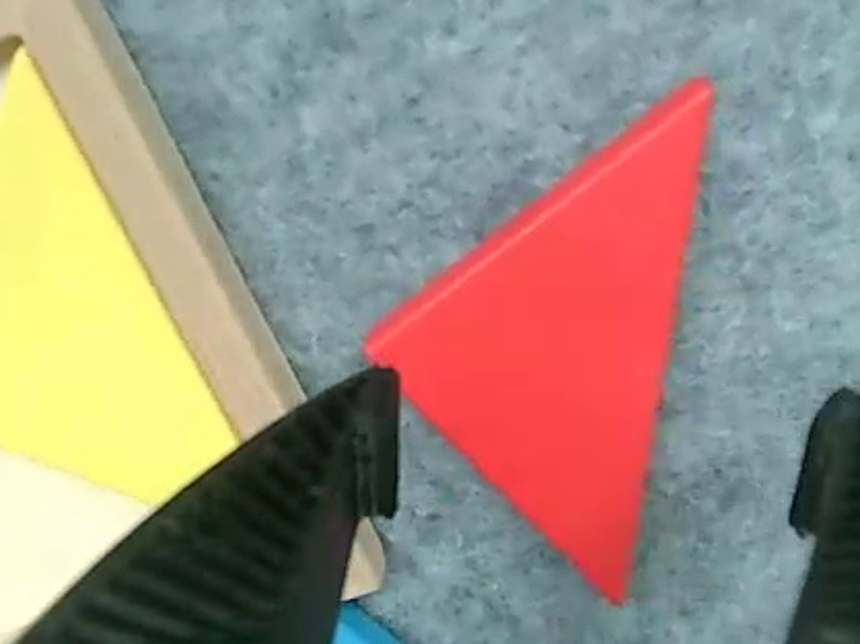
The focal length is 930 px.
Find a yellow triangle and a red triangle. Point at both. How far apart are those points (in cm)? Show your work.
Yellow triangle: pixel (60, 359), depth ≈ 15.3 cm
Red triangle: pixel (531, 352), depth ≈ 14.7 cm
Difference across the image ≈ 7.7 cm
Depth difference = 15.3 - 14.7 = 0.6 cm
Total distance = √(difference across the image² + depth difference²) = √(7.7² + 0.6²) = 7.7 cm
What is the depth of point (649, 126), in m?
0.135
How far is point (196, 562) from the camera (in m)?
0.087
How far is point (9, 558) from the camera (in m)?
0.177
